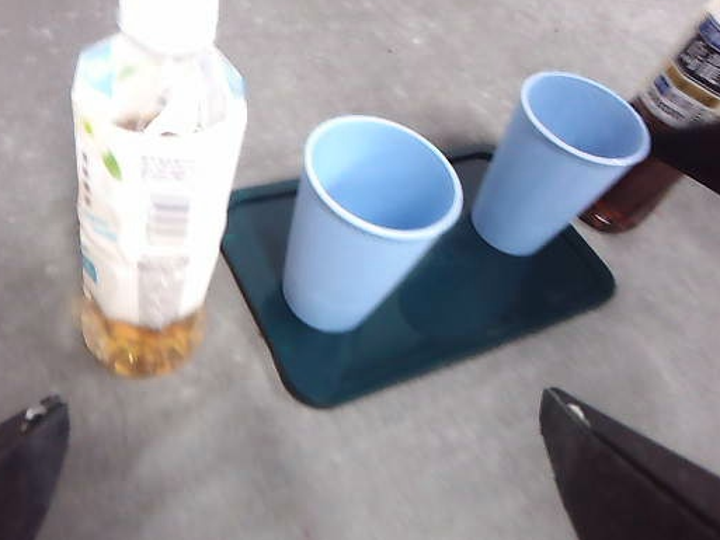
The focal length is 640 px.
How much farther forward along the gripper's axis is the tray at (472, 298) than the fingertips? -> ~0.29 metres
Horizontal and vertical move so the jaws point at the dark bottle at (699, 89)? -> 0.25 metres right, 0.03 metres up
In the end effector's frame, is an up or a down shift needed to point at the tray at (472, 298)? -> down
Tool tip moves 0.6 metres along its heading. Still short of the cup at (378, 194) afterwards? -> no
